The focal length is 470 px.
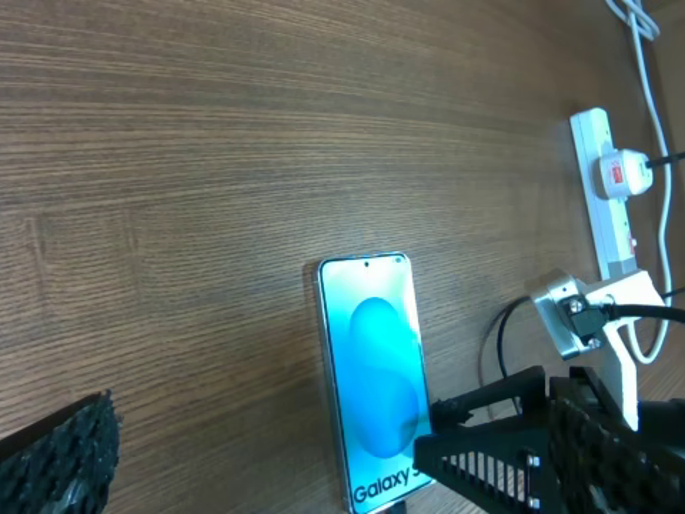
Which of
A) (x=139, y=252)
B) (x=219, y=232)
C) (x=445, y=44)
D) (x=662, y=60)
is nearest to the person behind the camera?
(x=139, y=252)

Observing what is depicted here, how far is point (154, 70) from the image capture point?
0.225 metres

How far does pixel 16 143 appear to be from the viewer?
185mm

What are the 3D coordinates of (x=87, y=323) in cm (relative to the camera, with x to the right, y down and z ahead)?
(-10.6, 2.8, 19.1)

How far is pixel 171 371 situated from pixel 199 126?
0.400 ft

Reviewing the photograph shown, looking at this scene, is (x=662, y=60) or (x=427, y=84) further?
(x=662, y=60)

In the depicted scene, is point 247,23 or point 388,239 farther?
point 388,239

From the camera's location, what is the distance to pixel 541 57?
0.498 metres

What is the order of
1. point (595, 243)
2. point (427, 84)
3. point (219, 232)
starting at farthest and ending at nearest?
point (595, 243)
point (427, 84)
point (219, 232)

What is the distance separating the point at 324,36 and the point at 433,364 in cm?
23.1

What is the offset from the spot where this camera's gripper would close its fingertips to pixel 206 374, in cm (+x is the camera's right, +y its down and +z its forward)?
(-6.4, 2.2, 12.4)

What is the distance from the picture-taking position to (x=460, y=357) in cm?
33.8

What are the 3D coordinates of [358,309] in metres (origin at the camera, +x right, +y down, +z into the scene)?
(0.010, 0.031, 0.274)

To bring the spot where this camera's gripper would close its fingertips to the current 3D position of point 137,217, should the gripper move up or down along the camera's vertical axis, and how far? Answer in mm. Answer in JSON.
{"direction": "up", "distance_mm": 52}

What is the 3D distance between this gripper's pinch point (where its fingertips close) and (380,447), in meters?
0.190

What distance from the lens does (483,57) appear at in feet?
1.380

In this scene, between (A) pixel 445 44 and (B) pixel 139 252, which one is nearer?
(B) pixel 139 252

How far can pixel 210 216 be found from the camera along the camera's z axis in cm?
23.3

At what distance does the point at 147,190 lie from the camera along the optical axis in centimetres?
21.5

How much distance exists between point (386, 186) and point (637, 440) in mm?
253

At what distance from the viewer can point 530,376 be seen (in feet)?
0.918

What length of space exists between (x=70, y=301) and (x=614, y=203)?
0.524 m

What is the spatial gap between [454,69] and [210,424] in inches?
13.10

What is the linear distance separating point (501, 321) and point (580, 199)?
0.216m

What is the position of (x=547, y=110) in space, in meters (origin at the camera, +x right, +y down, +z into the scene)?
(0.216, -0.154, 0.486)

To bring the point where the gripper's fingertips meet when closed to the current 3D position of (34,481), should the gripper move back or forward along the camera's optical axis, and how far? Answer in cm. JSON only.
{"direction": "back", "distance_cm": 2.5}

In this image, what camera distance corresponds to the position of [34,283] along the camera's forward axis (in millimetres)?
182
